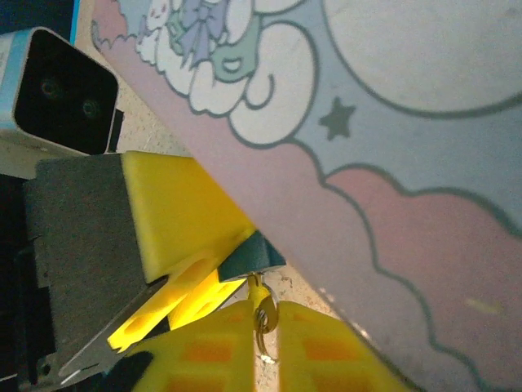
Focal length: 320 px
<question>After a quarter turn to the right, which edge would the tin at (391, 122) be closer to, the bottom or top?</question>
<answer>bottom</answer>
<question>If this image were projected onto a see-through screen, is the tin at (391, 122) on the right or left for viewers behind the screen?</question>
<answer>left</answer>
